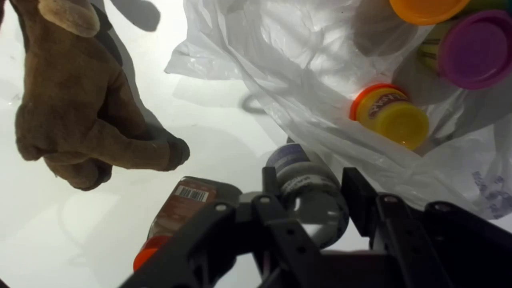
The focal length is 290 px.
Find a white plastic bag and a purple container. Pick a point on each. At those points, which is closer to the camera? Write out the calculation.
White plastic bag: pixel (308, 49), depth ≈ 24.8 cm
Purple container: pixel (466, 46), depth ≈ 19.9 cm
Depths: 19.9 < 24.8
Closer: purple container
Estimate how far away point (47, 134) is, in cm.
20.2
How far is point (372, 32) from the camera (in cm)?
24.3
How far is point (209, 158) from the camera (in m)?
0.301
